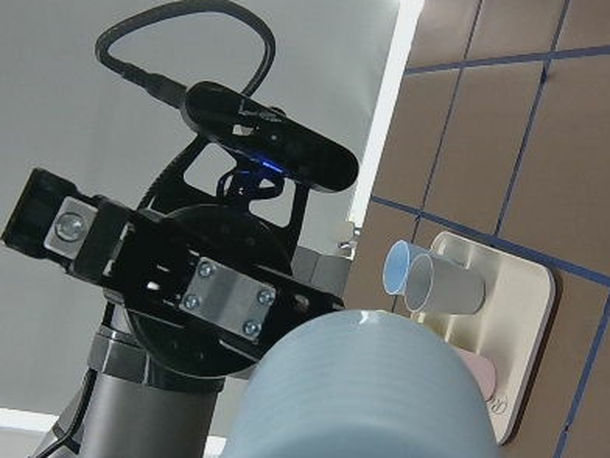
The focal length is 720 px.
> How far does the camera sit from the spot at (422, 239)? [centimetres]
114.3
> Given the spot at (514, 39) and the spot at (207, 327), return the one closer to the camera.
spot at (207, 327)
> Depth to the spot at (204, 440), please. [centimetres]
43.9
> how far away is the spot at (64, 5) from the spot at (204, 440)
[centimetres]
172.3
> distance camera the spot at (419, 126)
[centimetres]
124.5
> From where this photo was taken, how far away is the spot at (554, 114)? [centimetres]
87.4
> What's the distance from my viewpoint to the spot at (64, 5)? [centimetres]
190.7
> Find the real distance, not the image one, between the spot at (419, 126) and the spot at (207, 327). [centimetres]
101.9
